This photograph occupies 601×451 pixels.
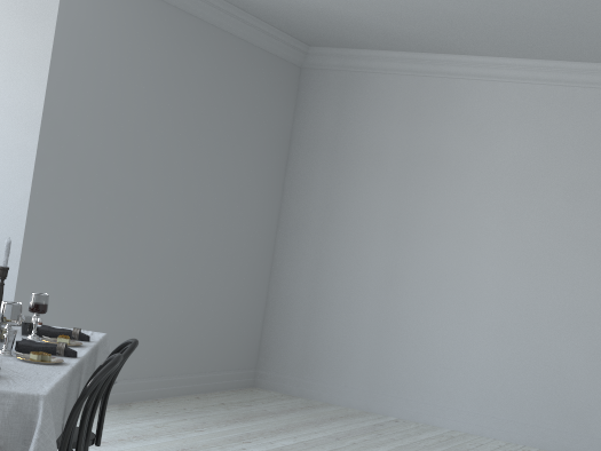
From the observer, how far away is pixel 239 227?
9.39 meters

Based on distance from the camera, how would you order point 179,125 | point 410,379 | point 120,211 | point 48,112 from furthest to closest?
point 410,379 → point 179,125 → point 120,211 → point 48,112

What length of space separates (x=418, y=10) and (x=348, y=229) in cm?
257

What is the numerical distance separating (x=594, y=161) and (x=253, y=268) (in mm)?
3313

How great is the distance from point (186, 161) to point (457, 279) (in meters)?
2.63

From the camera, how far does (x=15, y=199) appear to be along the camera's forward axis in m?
6.97

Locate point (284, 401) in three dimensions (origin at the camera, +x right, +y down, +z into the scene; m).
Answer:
(-0.14, 1.61, 9.32)

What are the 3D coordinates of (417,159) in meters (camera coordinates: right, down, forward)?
(1.08, -0.61, 9.37)

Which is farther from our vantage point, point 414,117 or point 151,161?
point 414,117

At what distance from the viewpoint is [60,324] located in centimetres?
742

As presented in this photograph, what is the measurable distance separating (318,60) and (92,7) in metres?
3.03

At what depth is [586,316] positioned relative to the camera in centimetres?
852

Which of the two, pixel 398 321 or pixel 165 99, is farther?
pixel 398 321

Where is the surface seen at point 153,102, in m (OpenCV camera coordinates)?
(-1.13, -0.96, 8.05)

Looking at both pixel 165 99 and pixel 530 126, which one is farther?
pixel 530 126

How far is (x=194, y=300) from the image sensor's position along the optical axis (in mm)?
8874

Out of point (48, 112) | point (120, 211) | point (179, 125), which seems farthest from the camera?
point (179, 125)

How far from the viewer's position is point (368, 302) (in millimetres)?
9482

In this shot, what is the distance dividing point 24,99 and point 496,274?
14.0 ft

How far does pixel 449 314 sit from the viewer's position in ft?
29.8

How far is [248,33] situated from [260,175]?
53.3 inches

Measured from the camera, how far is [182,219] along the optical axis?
859cm

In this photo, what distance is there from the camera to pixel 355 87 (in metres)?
9.73
